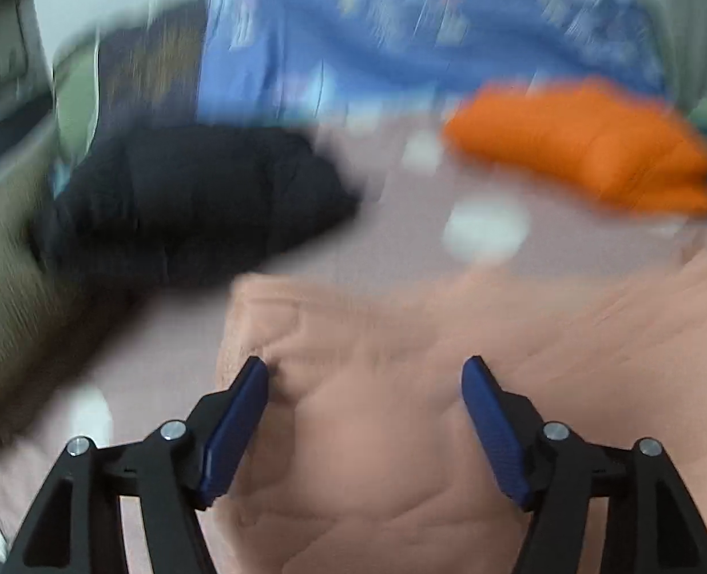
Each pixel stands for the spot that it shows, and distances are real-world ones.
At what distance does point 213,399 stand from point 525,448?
0.279 ft

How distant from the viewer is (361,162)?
1.752 ft

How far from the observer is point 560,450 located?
0.065 meters

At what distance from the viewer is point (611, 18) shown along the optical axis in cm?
61.1

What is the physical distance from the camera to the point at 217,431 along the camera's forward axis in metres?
0.078

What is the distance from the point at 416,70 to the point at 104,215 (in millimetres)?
845

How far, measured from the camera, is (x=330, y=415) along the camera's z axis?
12.1 cm

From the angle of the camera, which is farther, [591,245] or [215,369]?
[591,245]

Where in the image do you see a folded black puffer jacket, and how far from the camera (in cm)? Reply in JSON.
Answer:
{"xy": [191, 206], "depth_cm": 21.2}

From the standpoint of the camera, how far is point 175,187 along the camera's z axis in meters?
0.207

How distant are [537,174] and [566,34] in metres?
0.797

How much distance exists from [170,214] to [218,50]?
0.852 meters

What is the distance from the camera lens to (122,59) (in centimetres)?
77.9

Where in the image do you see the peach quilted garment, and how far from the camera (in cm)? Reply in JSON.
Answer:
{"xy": [420, 451], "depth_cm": 11.0}

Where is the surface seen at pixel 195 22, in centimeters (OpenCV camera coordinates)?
(-47.7, -77.6, 74.1)

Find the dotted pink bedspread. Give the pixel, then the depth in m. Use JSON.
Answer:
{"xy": [409, 206], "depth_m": 0.317}

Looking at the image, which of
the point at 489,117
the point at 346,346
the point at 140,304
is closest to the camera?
the point at 346,346

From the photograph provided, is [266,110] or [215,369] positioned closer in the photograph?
[215,369]

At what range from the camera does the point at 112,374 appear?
221mm

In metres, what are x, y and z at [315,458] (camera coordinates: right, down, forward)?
(-0.013, 0.059, 0.111)
